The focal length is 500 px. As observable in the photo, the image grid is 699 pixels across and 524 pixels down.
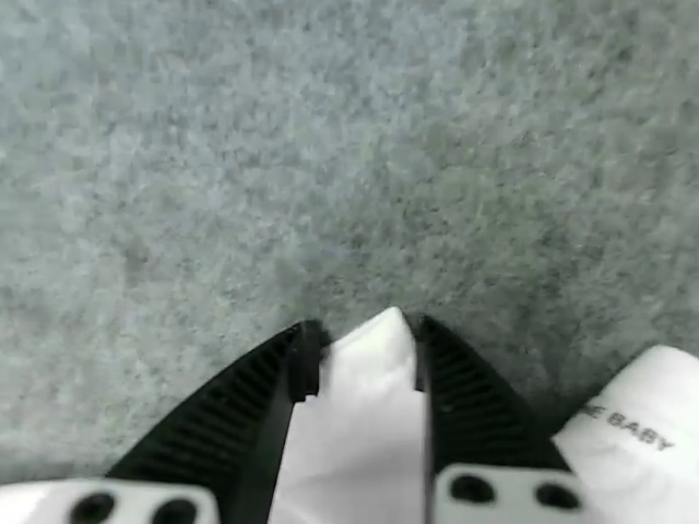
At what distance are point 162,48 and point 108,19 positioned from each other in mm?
11

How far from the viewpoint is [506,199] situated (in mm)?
114

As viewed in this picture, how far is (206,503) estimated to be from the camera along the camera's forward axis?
2.82 inches

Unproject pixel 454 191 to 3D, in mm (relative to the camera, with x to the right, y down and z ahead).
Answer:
(27, -15, 113)

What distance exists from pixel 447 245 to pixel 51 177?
0.288ft

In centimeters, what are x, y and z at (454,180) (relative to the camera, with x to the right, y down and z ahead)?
(2.6, -1.7, 11.2)

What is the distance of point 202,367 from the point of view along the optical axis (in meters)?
0.12

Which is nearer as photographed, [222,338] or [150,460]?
[150,460]

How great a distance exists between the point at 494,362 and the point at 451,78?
70 millimetres

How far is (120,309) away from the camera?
114 mm

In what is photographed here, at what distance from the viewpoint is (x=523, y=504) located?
2.80 inches

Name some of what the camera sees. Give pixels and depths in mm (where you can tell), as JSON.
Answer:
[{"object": "white label", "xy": [639, 419]}, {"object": "bare gray table", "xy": [329, 131], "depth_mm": 106}, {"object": "white shirt", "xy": [360, 427]}]

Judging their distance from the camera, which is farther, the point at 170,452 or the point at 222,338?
the point at 222,338

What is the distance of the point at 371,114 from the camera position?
10.6 cm

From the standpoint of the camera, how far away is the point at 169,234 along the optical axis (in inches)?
4.30

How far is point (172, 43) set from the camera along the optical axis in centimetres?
9.9

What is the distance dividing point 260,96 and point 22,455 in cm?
10.7

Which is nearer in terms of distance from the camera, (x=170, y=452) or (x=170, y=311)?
(x=170, y=452)
